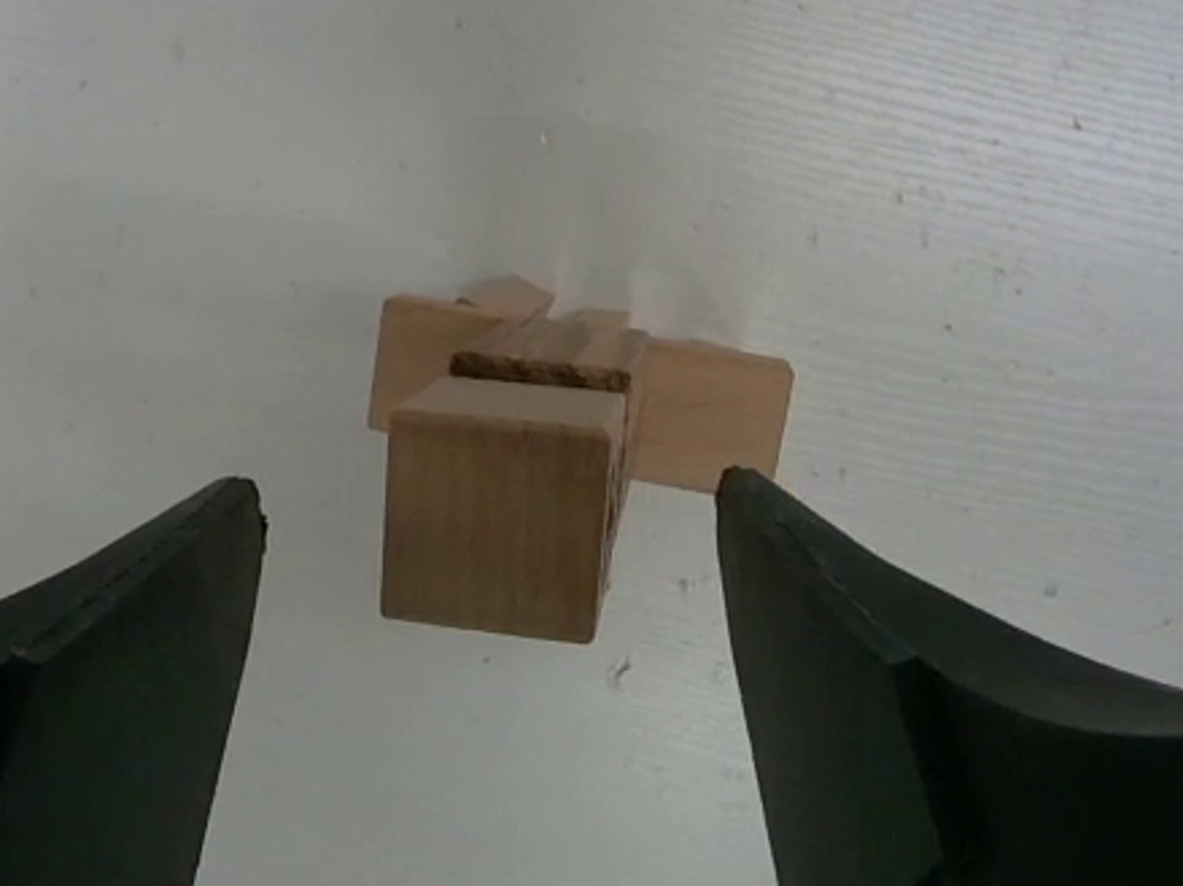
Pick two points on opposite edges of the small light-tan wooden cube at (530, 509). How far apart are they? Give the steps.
Actual size: about 3.0 cm
Edges: (389, 496), (612, 518)
Apparent size = sqrt((612 - 389)^2 + (518 - 496)^2) = 224 px
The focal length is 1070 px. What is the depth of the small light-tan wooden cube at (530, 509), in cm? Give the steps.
Distance = focal length * actual size / apparent size = 1070 * 3.0 / 224 = 14.3 cm
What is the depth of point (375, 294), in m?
0.32
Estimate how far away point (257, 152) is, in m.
0.32
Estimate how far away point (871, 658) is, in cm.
8.2
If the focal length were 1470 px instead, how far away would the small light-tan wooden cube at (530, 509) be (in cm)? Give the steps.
Distance = focal length * actual size / apparent size = 1470 * 3.0 / 224 = 19.7 cm
